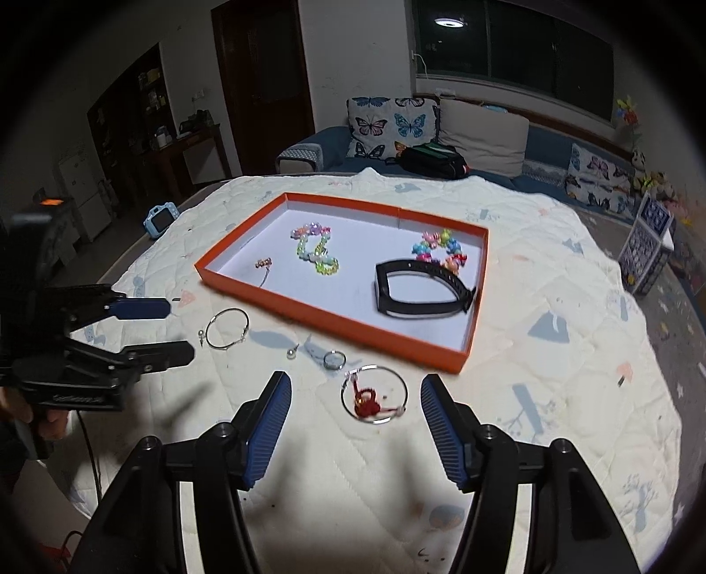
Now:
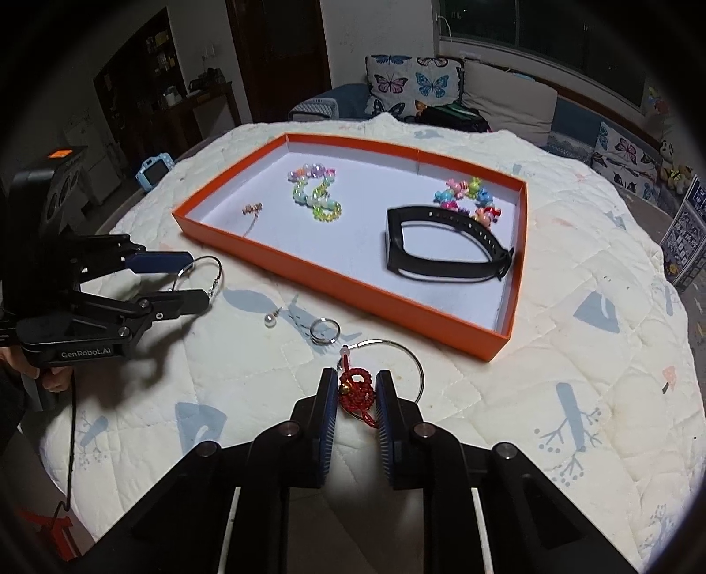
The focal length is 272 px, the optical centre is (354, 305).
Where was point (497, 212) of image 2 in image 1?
[464, 258]
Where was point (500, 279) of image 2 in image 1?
[465, 312]
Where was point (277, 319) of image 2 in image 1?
[296, 353]
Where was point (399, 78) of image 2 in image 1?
[378, 120]
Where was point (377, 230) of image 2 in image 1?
[368, 280]
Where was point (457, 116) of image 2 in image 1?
[434, 155]
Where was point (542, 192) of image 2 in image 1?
[505, 233]
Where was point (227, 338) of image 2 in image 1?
[258, 369]
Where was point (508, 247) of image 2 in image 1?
[470, 288]
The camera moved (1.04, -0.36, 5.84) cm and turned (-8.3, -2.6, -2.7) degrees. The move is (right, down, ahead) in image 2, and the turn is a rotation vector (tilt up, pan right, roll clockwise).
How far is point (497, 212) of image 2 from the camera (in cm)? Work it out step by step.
In image 1: (464, 258)
Lens distortion: too large to triangulate
Depth ≈ 20.7 cm
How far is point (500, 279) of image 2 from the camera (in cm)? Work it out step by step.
In image 1: (465, 312)
Lens distortion: too large to triangulate
Depth ≈ 17.4 cm
